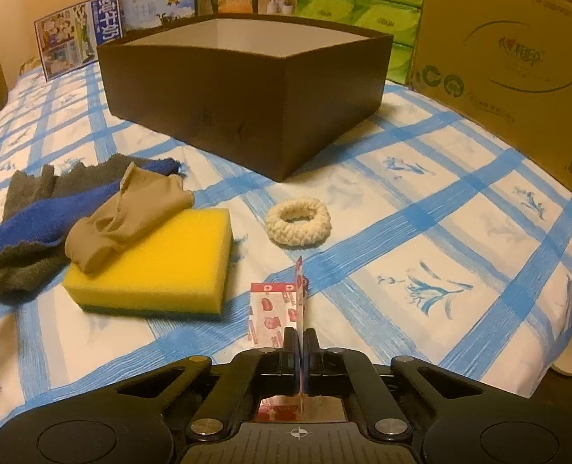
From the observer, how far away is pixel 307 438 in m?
0.051

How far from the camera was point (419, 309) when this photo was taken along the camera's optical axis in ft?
0.639

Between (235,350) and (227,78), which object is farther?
(227,78)

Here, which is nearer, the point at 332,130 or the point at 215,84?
the point at 215,84

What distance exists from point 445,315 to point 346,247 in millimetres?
89

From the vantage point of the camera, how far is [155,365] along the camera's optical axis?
166 millimetres

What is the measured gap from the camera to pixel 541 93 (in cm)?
30.1

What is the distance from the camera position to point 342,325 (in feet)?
0.615

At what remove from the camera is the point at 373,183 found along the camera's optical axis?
0.291 m

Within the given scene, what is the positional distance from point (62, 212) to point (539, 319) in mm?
398

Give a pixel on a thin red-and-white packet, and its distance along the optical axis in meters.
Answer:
[276,306], 0.167 meters

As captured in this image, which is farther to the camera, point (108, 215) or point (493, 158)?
point (493, 158)

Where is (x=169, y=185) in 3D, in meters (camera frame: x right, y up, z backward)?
(-0.085, 0.035, -0.219)

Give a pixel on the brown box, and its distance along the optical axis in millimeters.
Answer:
(257, 96), 240 millimeters

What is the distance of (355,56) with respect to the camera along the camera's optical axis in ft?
0.938

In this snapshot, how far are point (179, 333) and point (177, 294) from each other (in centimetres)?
3.0

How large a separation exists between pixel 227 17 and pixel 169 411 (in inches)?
23.48

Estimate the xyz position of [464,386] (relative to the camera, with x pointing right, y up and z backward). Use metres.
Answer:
(0.046, -0.039, -0.064)

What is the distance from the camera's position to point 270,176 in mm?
289
